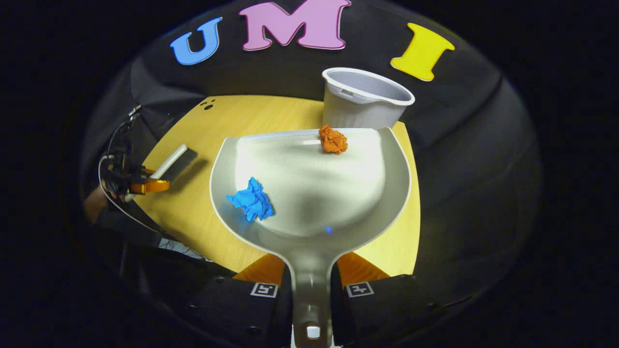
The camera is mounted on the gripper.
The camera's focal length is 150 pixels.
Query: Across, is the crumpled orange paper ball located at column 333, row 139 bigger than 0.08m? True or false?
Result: False
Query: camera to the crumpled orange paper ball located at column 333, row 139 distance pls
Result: 0.167m
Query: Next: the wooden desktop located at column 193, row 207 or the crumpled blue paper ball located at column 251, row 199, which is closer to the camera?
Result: The crumpled blue paper ball
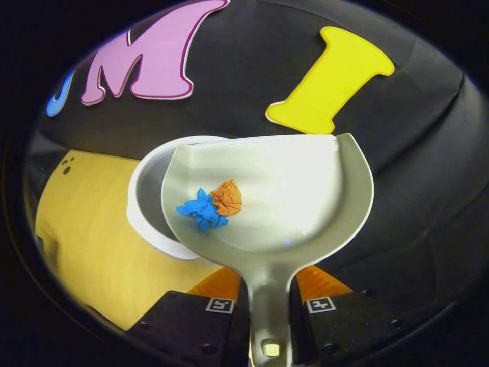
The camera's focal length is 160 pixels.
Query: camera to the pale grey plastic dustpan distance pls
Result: 0.155m
